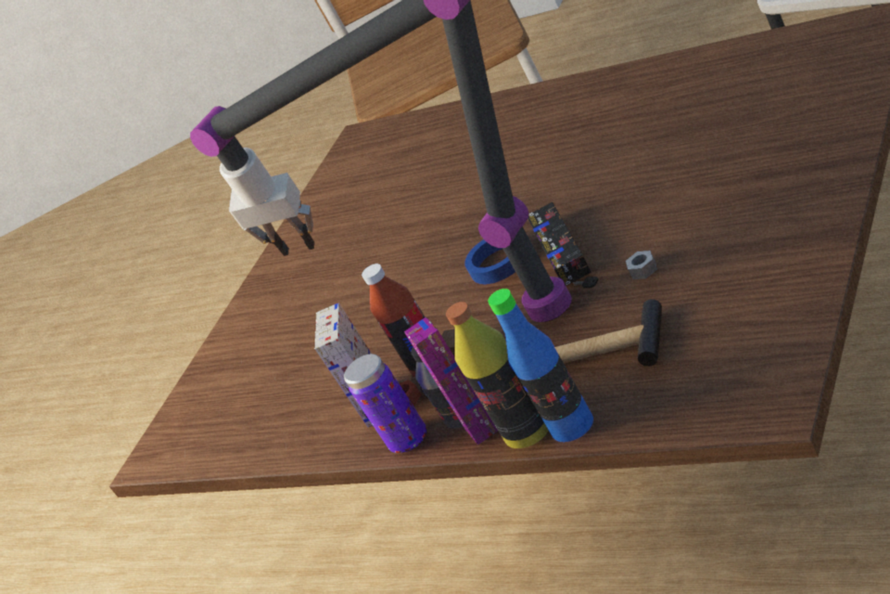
the bottle near x=541, y=372 depth from viewpoint - 1.85 m.
the jar near x=385, y=403 depth from viewpoint - 2.00 m.
point x=128, y=536 depth from viewpoint - 3.35 m.
the box near x=558, y=244 depth from viewpoint - 2.22 m.
point x=293, y=220 depth from viewpoint - 2.33 m.
point x=809, y=593 depth from viewpoint - 2.34 m.
closer one (point x=510, y=249, point x=373, y=484) - Point x=510, y=249.
depth at point x=486, y=372 - 1.87 m.
